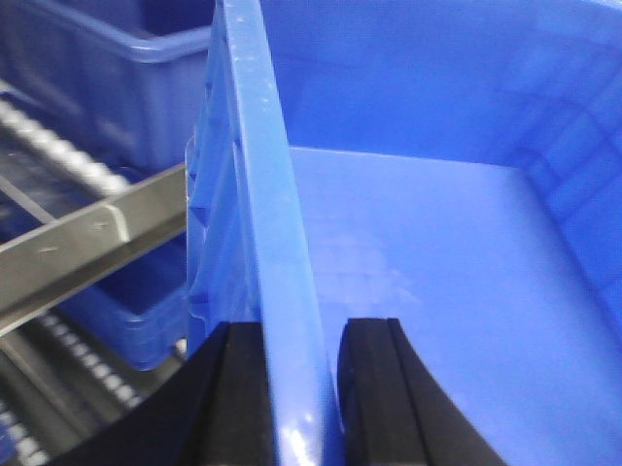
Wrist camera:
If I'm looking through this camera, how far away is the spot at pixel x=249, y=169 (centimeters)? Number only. 12.2
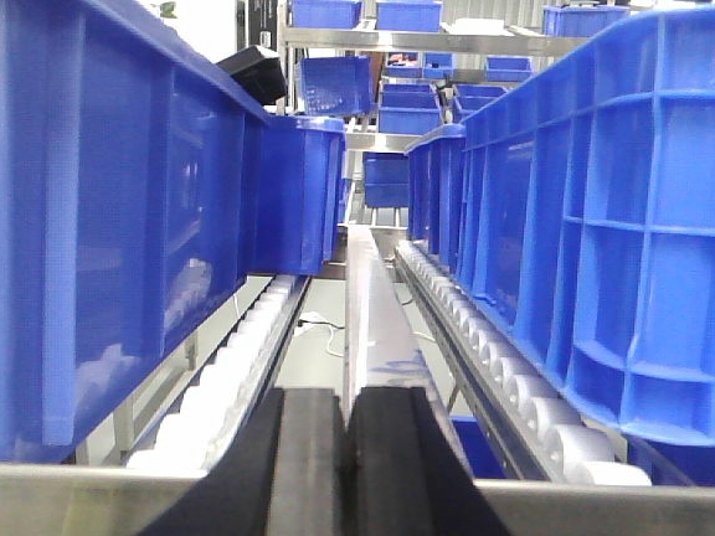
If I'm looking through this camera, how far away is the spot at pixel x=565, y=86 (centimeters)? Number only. 30.5
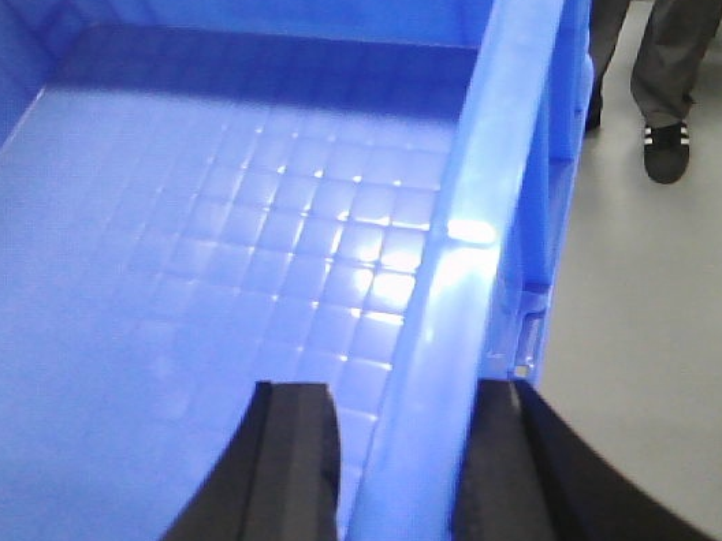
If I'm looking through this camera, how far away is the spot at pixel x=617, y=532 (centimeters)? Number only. 7.2
